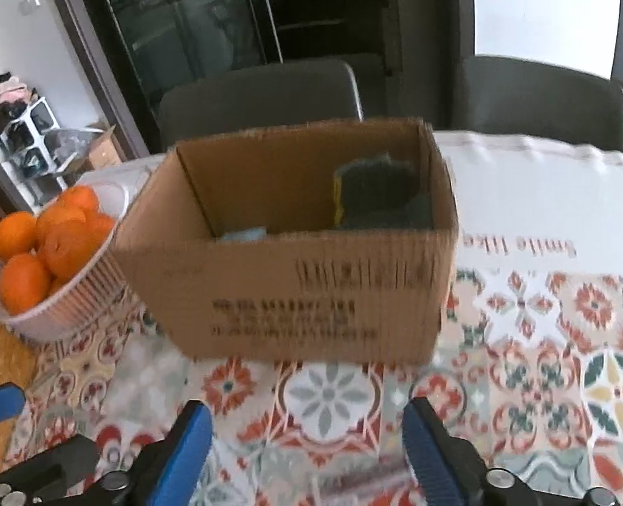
1. How far back from the lens is pixel column 424, row 444? Reply in plain English.
Pixel column 424, row 444 sits about 9 centimetres away.
2. Camera-to-pixel column 34, row 135 range? Reply in plain English.
Roughly 135 centimetres from the viewpoint.
3. Say which is more distant from the camera: pixel column 19, row 170 or pixel column 341, row 432. Reply in plain English.
Pixel column 19, row 170 lies farther out.
4. From where the camera sits, does pixel column 182, row 203 lie nearer than pixel column 530, row 206? Yes or no?
yes
5. What's the distance from my viewpoint to pixel column 84, row 31? Reply in plain English.
I'd estimate 119 centimetres.
